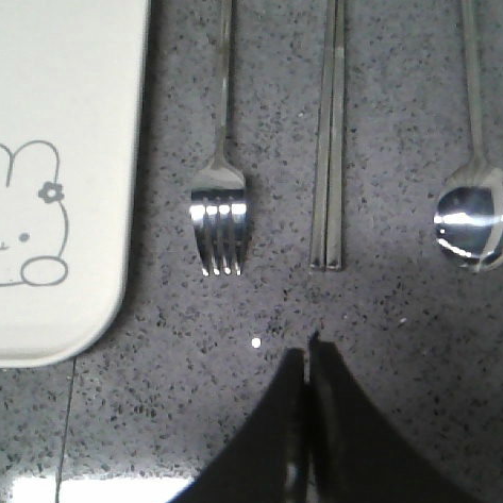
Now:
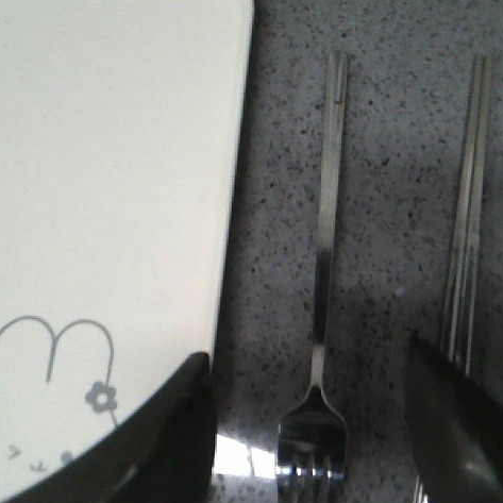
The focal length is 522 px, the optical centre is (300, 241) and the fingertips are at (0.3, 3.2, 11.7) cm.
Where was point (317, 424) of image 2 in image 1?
[223, 186]
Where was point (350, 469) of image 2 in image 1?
[255, 221]
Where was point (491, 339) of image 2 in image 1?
[361, 121]
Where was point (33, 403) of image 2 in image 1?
out of view
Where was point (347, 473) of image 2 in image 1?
[252, 222]
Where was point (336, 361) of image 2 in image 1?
[240, 151]
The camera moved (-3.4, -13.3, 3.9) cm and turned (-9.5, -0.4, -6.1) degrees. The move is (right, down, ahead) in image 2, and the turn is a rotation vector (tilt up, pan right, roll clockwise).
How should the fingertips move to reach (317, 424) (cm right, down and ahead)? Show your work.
Match in image 1: (223, 186)
Lens distortion: small
With the camera's turn undone = (223, 186) rotated by (9.5, 0.4, 6.1) degrees = (235, 88)
Shift in y = 88 - 424 = -336 px
Pixels from centre = 88 - 241 = -153 px
Depth = (focal length * move down - pixels from centre * move ahead) / shift = (522 * (-13.3) - (-153) * 3.9) / (-336) = (-6942.6 - (-596.7)) / (-336) = -6345.9 / (-336) = 18.9 cm
Right of the camera = (x - centre x) * depth / focal length = (317 - 300) * 18.9 / 522 = 0.6 cm
Down from the camera = (y - centre y) * depth / focal length = (424 - 241) * 18.9 / 522 = 6.6 cm
From the fingertips = (right, down, depth) - fingertips = (0.6, 6.6, 18.9) - (0.3, 3.2, 11.7) = (0.3, 3.4, 7.2) cm
Would the fingertips close on that exact spot? no
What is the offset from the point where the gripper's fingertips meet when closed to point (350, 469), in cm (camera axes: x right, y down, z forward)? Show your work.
Match in image 1: (255, 221)
Lens distortion: small
With the camera's turn undone = (255, 221) rotated by (9.5, 0.4, 6.1) degrees = (265, 129)
Shift in y = 129 - 469 = -340 px
Pixels from centre = 129 - 241 = -112 px
Depth = (focal length * move down - pixels from centre * move ahead) / shift = (522 * (-13.3) - (-112) * 3.9) / (-340) = (-6942.6 - (-436.8)) / (-340) = -6505.8 / (-340) = 19.1 cm
Right of the camera = (x - centre x) * depth / focal length = (350 - 300) * 19.1 / 522 = 1.8 cm
Down from the camera = (y - centre y) * depth / focal length = (469 - 241) * 19.1 / 522 = 8.3 cm
From the fingertips = (right, down, depth) - fingertips = (1.8, 8.3, 19.1) - (0.3, 3.2, 11.7) = (1.5, 5.1, 7.4) cm
Would the fingertips close on that exact spot? no
